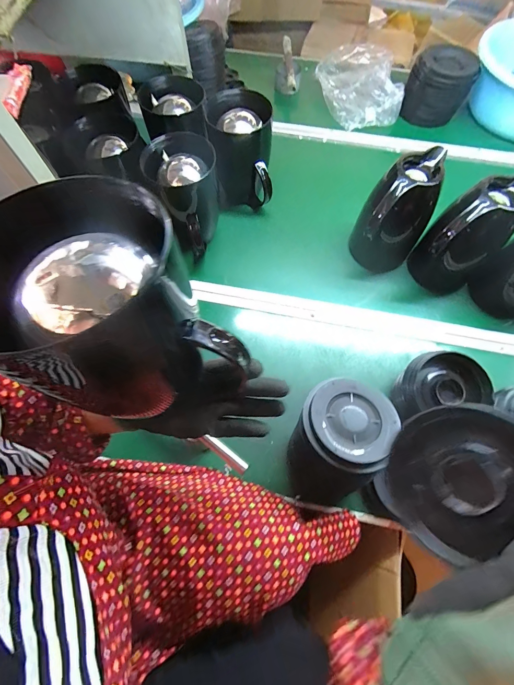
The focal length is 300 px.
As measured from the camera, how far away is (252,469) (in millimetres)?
503

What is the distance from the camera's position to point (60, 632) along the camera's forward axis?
214 mm

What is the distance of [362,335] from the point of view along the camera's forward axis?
0.621 m

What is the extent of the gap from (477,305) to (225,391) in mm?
618

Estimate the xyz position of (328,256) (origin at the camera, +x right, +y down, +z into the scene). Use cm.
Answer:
(16.8, -20.3, 71.1)

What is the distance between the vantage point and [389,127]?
83.2 cm

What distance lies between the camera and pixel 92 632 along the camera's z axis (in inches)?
8.92

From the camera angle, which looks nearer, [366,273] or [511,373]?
[511,373]

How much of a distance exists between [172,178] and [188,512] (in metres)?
0.546

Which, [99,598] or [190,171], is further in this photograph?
[190,171]

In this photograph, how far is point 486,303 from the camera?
63.0cm

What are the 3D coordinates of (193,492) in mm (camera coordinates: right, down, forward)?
(-88, 205, 413)

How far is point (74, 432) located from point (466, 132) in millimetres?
1193

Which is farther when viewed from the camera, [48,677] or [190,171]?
[190,171]

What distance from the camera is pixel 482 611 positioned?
0.613 ft

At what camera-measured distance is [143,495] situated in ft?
1.259

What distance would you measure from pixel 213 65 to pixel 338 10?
2.758ft

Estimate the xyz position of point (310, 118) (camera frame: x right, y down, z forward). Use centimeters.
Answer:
(17.6, -73.6, 99.1)

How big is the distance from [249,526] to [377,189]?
1.949 ft

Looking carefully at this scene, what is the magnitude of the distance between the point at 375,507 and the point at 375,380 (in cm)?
21.1

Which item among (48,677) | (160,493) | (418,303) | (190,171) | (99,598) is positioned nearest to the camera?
(48,677)

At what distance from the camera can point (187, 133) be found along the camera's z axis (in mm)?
555

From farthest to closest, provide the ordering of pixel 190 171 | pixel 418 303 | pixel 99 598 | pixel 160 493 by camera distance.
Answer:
pixel 418 303, pixel 190 171, pixel 160 493, pixel 99 598
